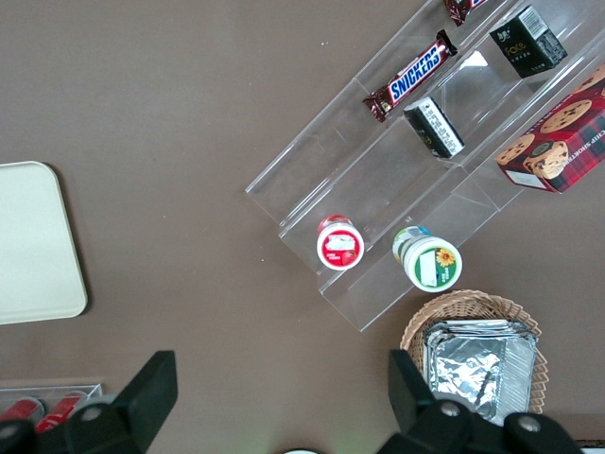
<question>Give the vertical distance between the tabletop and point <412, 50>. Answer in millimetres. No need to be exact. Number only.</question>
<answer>0</answer>
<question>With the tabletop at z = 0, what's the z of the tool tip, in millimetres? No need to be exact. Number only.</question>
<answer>441</answer>
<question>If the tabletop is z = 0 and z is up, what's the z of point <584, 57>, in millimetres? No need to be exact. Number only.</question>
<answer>71</answer>
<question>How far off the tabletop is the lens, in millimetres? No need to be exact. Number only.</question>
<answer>581</answer>
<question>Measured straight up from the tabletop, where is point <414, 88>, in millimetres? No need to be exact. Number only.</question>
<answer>46</answer>
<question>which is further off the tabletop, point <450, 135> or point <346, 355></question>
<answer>point <450, 135></answer>
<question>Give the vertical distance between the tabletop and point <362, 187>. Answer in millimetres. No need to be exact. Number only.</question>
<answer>59</answer>
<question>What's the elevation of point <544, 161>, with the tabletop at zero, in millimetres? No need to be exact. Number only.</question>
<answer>233</answer>
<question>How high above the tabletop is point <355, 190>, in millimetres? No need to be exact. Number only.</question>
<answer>61</answer>
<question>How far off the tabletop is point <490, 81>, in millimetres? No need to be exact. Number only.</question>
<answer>17</answer>
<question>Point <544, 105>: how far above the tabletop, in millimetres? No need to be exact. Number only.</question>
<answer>137</answer>
